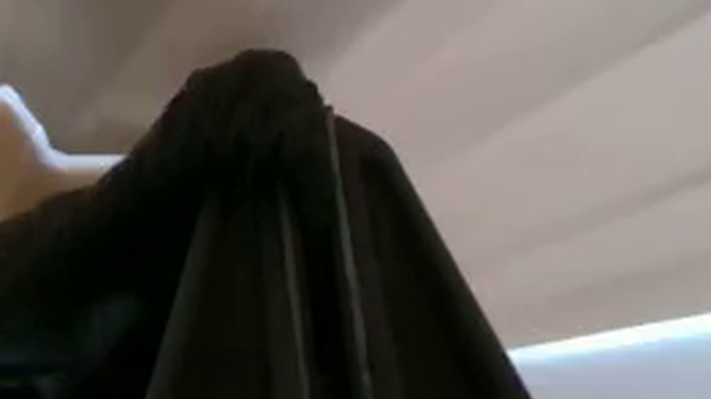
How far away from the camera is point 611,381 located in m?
1.272

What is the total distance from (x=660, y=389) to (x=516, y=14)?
0.613 m

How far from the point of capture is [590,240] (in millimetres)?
1122

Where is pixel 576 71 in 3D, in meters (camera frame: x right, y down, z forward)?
(0.206, -0.120, 0.860)

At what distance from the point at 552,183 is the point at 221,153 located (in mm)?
957

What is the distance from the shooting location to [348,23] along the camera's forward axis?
89.5 cm

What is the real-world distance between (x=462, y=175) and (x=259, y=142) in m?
0.982

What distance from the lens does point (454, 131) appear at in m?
1.007

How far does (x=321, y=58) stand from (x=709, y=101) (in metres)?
0.377

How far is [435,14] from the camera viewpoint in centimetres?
84.6

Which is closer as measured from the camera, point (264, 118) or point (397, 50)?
point (264, 118)

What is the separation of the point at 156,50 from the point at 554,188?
493mm

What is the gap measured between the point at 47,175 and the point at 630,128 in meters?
0.842

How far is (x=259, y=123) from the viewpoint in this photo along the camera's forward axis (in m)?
0.111

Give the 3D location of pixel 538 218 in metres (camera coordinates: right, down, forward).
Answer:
(0.220, 0.022, 1.111)

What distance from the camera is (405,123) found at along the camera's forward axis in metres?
1.023

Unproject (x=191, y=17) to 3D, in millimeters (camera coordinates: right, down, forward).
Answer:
(-180, -202, 963)

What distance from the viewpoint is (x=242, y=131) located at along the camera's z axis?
0.111 meters

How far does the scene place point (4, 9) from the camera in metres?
1.057

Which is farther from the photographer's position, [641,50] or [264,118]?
[641,50]
